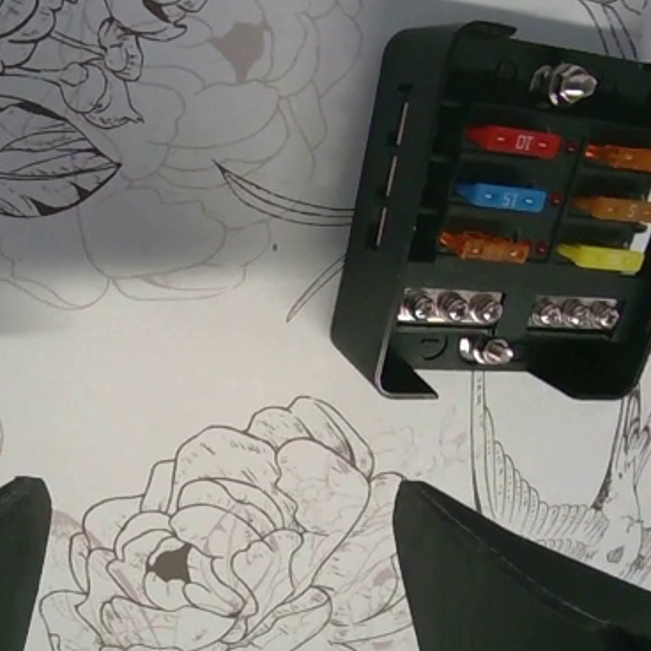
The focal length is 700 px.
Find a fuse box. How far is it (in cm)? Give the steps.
Location: (538, 177)
Edge pixels: (511, 370), (572, 50)
Apparent span = sqrt((572 - 511)**2 + (370 - 50)**2) = 326 px
Real span ~ 8.6 cm
Distance = focal length * real span / apparent span = 700 * 8.6 / 326 = 18.5 cm
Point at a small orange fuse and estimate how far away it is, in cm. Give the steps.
Location: (471, 246)
Edge pixels: (441, 242), (527, 252)
Apparent span = sqrt((527 - 441)**2 + (252 - 242)**2) = 87 px
Real span ~ 2.2 cm
Distance = focal length * real span / apparent span = 700 * 2.2 / 87 = 17.7 cm
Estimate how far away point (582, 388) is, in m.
0.201
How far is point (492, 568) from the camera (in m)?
0.095
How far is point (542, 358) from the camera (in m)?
0.205
